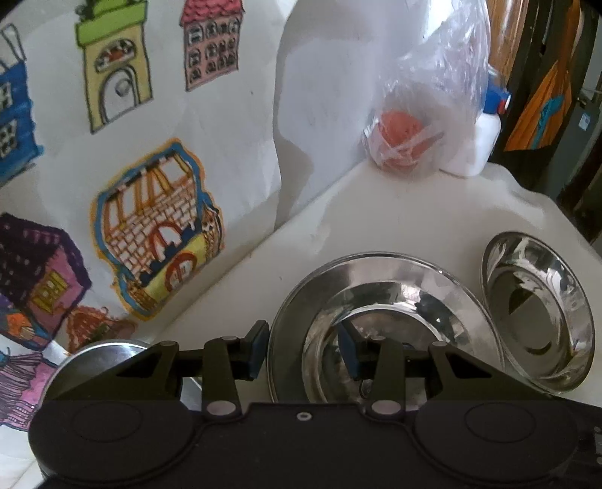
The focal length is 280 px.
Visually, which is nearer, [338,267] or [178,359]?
[178,359]

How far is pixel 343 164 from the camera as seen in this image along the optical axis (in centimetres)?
30.6

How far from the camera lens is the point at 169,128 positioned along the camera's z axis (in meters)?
0.121

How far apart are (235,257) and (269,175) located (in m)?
0.070

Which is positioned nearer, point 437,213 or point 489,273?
point 489,273

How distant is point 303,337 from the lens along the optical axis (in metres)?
0.160

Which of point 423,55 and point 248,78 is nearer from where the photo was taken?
point 248,78

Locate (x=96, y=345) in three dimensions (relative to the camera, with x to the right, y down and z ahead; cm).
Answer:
(-11.9, 5.0, 12.5)

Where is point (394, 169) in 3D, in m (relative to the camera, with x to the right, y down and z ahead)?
(0.109, -0.108, 0.312)

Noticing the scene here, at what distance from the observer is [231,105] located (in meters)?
0.145

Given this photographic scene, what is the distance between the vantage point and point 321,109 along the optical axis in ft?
0.726

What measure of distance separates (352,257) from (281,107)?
0.120 metres

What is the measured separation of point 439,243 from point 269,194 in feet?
0.569

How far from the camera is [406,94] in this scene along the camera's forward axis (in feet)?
0.825

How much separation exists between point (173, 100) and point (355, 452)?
154 millimetres

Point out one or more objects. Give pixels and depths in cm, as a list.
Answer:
- steel plate (376, 301): 18.4 cm
- white tabletop (376, 211): 28.1 cm

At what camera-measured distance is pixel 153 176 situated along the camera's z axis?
12.9 cm

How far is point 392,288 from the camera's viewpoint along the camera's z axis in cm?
18.6
